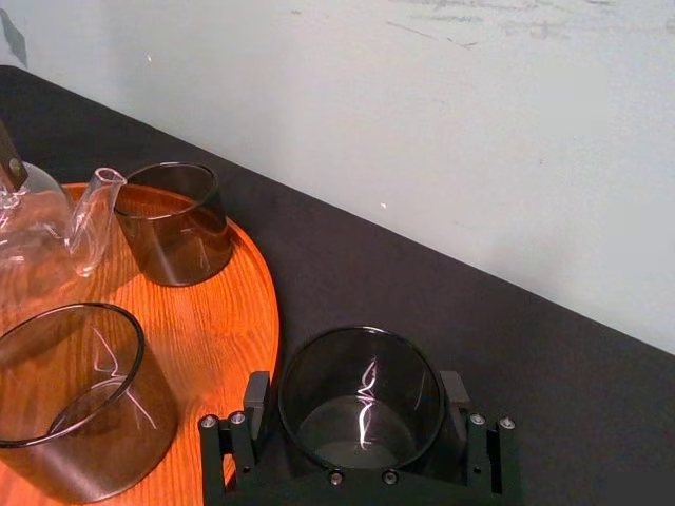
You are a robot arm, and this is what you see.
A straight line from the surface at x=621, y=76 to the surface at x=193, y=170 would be 264 mm long.
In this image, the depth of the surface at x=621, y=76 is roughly 204 mm.
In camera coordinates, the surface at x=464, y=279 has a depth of 309 mm.
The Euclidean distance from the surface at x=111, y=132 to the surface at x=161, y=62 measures 127 mm.
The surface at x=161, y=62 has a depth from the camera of 429 mm.
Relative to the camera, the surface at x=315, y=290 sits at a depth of 296 mm.
